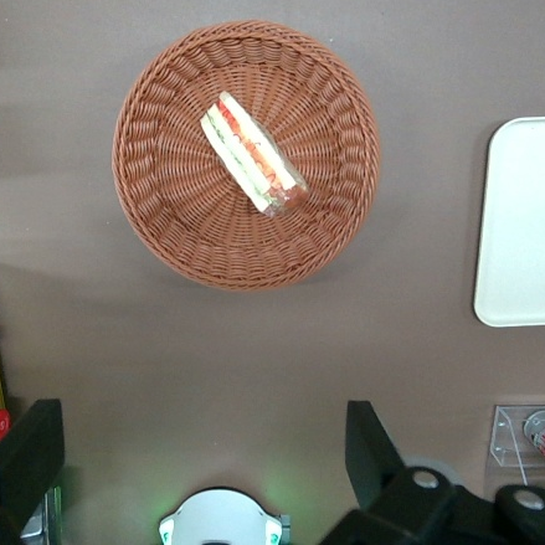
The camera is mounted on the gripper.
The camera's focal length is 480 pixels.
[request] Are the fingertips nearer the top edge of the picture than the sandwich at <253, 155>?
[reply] No.
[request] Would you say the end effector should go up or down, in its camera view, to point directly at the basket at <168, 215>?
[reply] Up.
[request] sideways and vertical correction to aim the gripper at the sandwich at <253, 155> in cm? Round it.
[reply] 2 cm right, 9 cm up.
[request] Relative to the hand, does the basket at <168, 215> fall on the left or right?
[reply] Left.
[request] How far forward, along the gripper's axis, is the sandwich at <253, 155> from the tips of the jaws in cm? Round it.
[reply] 33 cm.
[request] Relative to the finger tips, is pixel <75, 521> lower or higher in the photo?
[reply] Lower.
